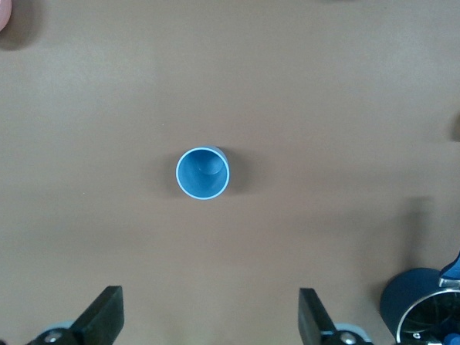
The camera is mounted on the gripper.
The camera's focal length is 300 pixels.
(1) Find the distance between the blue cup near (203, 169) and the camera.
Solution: 541 millimeters.
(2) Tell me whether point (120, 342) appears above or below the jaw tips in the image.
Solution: Below.
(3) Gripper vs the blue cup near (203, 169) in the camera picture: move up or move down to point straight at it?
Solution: Up.
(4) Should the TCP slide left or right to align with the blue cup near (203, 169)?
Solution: Left.
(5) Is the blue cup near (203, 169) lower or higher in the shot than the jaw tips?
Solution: Higher.
